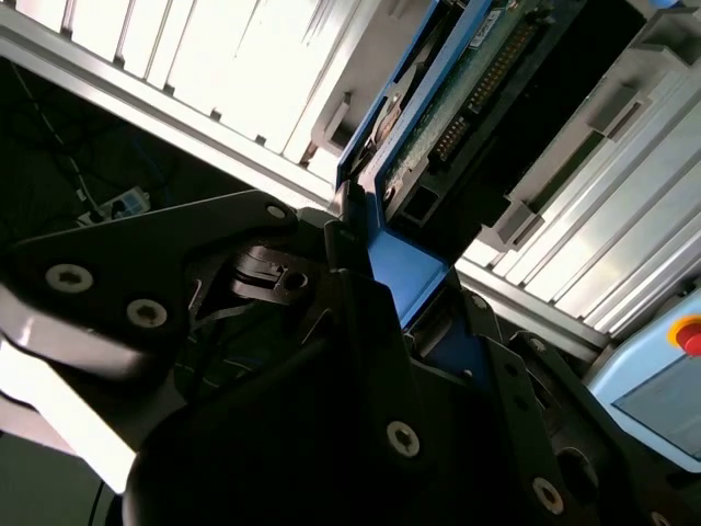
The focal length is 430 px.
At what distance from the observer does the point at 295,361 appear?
7.9 centimetres

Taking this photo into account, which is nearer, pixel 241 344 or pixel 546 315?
pixel 546 315

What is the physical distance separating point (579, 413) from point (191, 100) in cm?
34.0

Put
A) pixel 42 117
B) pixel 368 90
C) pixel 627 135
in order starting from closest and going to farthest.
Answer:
pixel 368 90 → pixel 627 135 → pixel 42 117

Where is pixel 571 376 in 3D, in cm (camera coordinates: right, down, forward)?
(5.9, 3.1, 11.5)

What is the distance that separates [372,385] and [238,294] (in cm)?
4.8

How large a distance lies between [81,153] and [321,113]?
1145 mm

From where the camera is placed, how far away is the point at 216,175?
1238mm

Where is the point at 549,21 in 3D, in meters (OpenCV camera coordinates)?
(0.048, -0.058, 0.103)

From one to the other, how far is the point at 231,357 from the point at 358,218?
1.508 metres

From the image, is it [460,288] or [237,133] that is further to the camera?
[237,133]

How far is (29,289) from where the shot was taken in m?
0.062

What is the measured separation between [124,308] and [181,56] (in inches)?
12.55

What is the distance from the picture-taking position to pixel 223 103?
13.48 inches

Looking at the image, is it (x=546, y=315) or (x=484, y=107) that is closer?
(x=484, y=107)

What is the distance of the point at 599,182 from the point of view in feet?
1.212

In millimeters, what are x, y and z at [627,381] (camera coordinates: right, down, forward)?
(281, 123, 434)

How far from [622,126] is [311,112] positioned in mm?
234

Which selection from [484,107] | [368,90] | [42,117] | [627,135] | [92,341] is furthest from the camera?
[42,117]

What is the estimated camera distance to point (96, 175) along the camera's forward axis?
4.045 ft

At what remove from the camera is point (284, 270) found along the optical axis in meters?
0.109

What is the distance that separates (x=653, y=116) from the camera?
342mm

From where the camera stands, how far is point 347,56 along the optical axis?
0.324 metres
